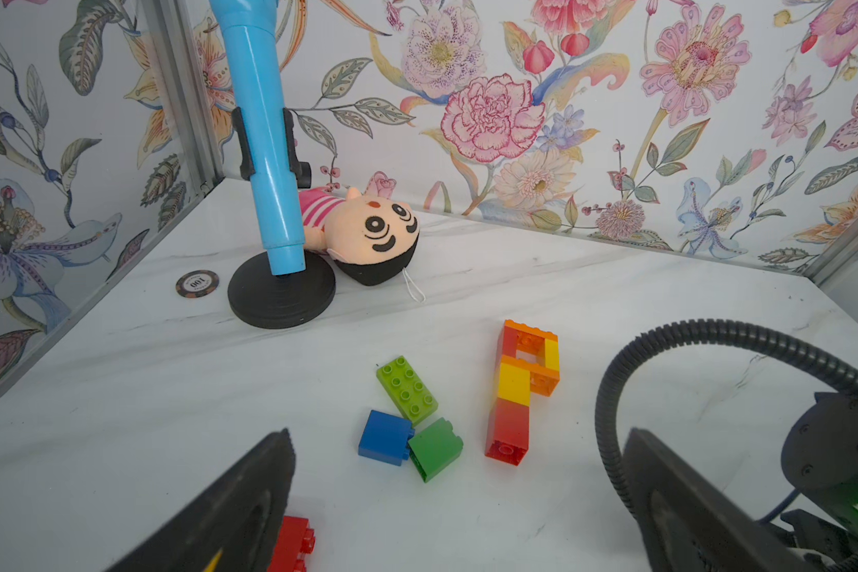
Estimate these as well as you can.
Please say distance from gripper finger tip until the blue brick at pixel 387,433. Answer: about 234 mm
Are the gripper fingertips closer than 400 mm to the black stand at pixel 274,303? Yes or no? Answer: yes
Along the viewing direction, how far away is the green brick at pixel 415,401? Answer: about 333 mm
Lateral offset direction of the plush doll relative to the TCP: left or right? Answer: left
